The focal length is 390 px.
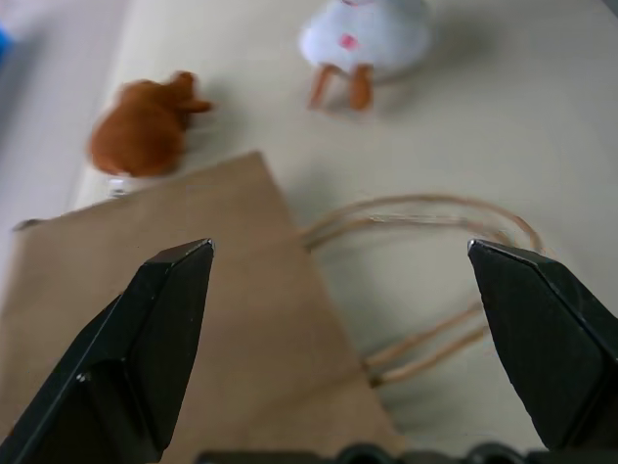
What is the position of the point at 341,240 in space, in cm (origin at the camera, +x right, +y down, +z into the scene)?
(1.8, 0.5, 20.6)

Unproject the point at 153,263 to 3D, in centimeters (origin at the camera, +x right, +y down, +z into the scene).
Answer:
(-3.2, 0.7, 7.9)

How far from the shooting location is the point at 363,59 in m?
0.231

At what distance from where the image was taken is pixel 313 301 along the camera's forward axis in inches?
6.28

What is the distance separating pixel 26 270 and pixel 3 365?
50 mm

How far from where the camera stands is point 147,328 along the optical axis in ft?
0.212

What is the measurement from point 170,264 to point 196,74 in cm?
28.4

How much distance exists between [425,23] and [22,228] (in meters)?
0.262

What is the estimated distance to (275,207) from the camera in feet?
0.649

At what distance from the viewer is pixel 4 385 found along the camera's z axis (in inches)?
6.61

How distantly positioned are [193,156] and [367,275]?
15.8cm

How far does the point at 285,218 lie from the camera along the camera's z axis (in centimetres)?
19.3

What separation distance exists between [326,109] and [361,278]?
0.121 metres

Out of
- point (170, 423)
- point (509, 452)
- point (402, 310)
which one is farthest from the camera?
point (402, 310)

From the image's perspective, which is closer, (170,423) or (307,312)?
(170,423)

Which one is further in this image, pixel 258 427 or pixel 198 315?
pixel 258 427

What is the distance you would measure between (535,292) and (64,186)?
0.327 meters

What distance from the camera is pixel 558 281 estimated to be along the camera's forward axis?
0.072 meters

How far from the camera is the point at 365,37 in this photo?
0.227 meters

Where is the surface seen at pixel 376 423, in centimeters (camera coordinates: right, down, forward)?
(2.3, 6.5, 13.0)

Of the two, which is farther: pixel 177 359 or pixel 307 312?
pixel 307 312

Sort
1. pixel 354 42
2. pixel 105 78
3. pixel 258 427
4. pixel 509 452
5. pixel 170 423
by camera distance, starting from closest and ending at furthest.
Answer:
pixel 509 452, pixel 170 423, pixel 258 427, pixel 354 42, pixel 105 78

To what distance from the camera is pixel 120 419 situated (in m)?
0.062
